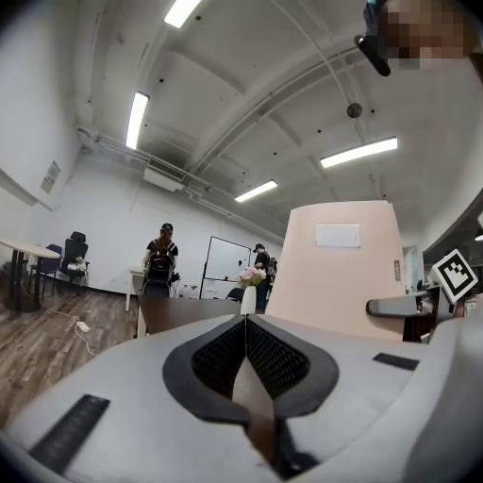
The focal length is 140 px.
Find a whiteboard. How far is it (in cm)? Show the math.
Location: (224, 257)
Edge pixels: (226, 275), (231, 242)
Size in the image = √((231 - 226)² + (275 - 242)²) = 33 px
Physical size ≈ 76.3 cm
Distance = focal length × physical size / size in the image = 140 × 76.3 / 33 = 323.7 cm
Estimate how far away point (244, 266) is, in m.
3.56
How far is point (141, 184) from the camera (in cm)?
309.7
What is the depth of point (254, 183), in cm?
413.1
